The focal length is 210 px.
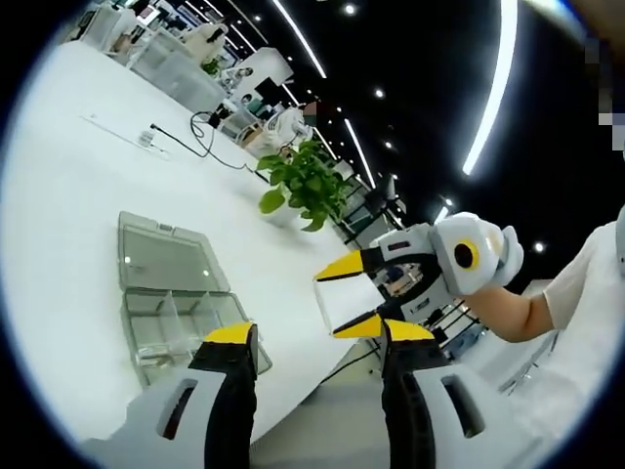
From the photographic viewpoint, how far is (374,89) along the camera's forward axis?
325.2 centimetres

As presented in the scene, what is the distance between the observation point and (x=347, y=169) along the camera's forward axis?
5.647 meters

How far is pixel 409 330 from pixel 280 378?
10.75 inches

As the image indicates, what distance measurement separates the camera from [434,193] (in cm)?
419.8

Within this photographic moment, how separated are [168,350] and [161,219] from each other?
0.221 m

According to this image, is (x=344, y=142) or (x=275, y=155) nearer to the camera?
(x=275, y=155)

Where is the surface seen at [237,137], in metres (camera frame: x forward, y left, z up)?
(2.658, 1.178, 1.433)

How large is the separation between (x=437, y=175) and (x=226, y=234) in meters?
4.393

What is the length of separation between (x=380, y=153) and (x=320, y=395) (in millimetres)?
5542

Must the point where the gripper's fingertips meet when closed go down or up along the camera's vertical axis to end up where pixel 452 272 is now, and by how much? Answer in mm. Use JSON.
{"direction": "up", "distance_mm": 21}

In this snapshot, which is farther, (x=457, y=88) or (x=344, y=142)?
(x=344, y=142)

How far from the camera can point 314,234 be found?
1189 mm

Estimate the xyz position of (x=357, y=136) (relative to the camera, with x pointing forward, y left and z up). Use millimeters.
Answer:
(5061, -1102, 2638)

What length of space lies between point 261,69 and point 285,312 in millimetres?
5729

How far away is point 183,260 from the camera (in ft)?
0.813

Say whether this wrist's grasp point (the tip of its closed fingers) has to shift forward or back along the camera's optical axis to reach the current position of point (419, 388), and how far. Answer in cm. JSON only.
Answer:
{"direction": "back", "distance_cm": 6.7}

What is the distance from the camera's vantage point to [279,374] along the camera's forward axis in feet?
0.885

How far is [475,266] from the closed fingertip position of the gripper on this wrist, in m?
0.137

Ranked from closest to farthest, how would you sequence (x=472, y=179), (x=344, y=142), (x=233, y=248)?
1. (x=233, y=248)
2. (x=472, y=179)
3. (x=344, y=142)

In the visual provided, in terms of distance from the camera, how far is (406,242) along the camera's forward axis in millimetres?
196

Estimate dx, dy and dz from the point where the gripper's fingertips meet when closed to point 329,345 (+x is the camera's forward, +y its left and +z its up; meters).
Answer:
(0.342, -0.027, -0.218)

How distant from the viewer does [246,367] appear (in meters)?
0.067

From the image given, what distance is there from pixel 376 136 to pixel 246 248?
506.3cm

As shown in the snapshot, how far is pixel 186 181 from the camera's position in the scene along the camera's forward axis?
41.5cm

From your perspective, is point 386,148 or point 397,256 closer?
point 397,256

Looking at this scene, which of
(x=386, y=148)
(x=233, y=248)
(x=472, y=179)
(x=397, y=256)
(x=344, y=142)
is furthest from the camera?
(x=344, y=142)

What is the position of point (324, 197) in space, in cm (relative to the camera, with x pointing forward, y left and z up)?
(68.1, -2.5, 12.0)
